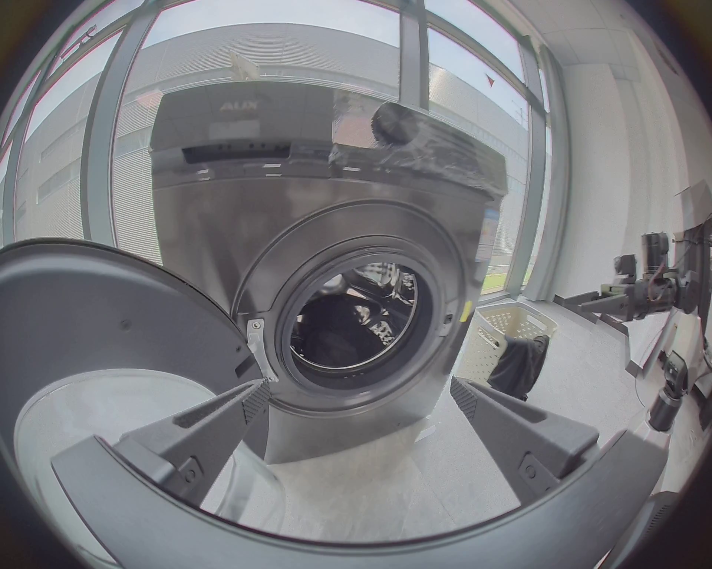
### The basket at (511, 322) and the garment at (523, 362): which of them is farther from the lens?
The basket.

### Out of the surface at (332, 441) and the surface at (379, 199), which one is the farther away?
The surface at (332, 441).

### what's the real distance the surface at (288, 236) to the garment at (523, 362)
727 millimeters.

